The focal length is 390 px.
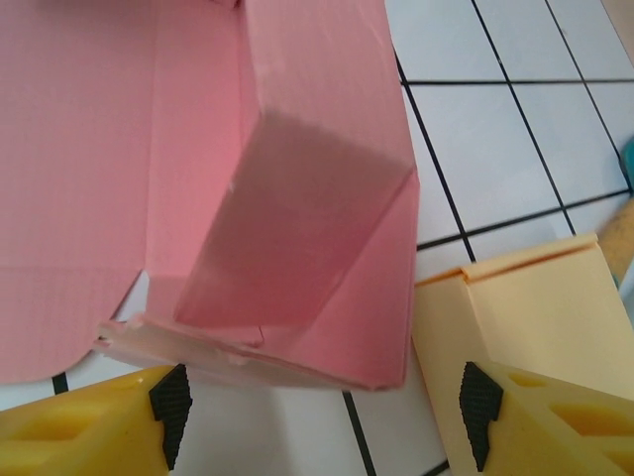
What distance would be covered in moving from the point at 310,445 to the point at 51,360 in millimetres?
100

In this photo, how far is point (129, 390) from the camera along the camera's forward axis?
0.253ft

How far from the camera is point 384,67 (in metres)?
0.083

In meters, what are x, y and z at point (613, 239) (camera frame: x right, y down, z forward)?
(0.193, -0.002, 0.252)

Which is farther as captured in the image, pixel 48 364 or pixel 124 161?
pixel 124 161

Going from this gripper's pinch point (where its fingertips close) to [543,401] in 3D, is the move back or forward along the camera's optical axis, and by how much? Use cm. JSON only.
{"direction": "back", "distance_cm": 2.4}

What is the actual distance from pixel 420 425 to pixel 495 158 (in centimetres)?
17.3

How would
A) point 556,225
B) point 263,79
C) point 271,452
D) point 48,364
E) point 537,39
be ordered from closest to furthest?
point 263,79
point 48,364
point 271,452
point 556,225
point 537,39

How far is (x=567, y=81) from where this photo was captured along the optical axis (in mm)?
320

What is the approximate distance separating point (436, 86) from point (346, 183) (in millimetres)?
208

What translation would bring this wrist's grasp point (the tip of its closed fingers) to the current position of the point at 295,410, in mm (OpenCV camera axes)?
(-11, 34, 65)

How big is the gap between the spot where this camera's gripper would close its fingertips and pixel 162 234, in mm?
93

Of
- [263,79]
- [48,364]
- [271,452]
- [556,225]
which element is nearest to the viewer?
[263,79]

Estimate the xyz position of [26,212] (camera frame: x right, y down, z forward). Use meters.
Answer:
(-0.102, -0.010, 0.136)

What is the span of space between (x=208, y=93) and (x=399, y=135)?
0.128 metres

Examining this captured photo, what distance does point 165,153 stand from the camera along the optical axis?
6.32 inches

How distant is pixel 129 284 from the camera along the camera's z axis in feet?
0.467

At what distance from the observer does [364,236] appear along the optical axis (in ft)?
0.291

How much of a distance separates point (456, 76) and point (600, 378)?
19.6 cm

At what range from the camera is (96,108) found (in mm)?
156

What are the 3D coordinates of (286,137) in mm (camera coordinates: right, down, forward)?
(-5, -18, 67)

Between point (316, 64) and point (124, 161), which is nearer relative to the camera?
point (316, 64)

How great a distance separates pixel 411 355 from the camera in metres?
0.187

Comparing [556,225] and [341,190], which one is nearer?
[341,190]

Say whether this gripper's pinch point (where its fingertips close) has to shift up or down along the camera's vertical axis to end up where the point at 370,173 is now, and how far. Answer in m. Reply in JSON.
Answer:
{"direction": "up", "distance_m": 0.048}

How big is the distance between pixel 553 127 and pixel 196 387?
302 mm

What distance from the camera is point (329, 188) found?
0.077m
